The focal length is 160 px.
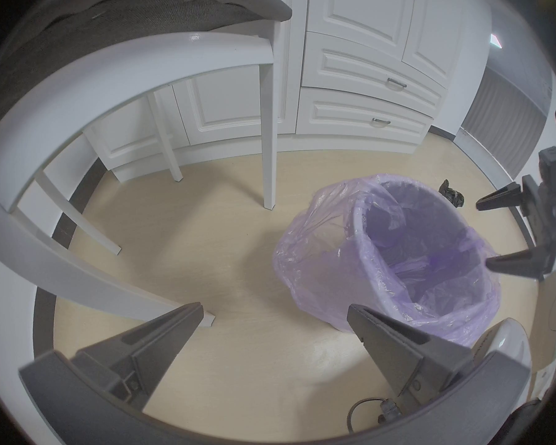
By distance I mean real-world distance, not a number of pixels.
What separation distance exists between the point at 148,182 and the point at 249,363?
0.70 m

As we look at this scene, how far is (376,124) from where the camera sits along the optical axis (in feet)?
1.96

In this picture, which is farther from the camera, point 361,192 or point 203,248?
point 203,248

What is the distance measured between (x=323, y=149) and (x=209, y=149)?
484 millimetres

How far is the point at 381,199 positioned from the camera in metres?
0.20

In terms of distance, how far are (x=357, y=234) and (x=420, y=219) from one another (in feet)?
0.64

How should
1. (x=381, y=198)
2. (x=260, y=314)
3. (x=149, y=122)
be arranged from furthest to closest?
(x=149, y=122), (x=260, y=314), (x=381, y=198)

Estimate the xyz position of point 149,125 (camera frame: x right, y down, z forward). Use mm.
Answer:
(-435, -336, 403)

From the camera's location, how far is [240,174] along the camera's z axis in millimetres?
556

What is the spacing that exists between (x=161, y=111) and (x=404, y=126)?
3.413 feet

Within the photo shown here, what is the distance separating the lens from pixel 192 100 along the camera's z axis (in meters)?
0.39

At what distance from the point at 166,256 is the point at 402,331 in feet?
1.53

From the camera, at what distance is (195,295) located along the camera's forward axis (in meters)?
0.31

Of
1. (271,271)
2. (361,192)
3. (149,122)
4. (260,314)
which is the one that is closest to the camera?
(361,192)

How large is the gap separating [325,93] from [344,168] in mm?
292

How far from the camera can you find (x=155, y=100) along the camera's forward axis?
11.86 inches

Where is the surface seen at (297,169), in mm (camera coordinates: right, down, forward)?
(74, -197, 584)

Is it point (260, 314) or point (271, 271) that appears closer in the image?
point (260, 314)

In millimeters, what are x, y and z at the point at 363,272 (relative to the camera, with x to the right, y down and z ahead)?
(71, 41, 121)

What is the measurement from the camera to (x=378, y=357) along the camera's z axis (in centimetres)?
5.3

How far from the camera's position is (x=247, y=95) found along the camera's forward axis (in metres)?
0.43

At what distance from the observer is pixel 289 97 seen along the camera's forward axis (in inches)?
18.25

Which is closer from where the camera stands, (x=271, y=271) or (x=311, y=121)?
(x=271, y=271)
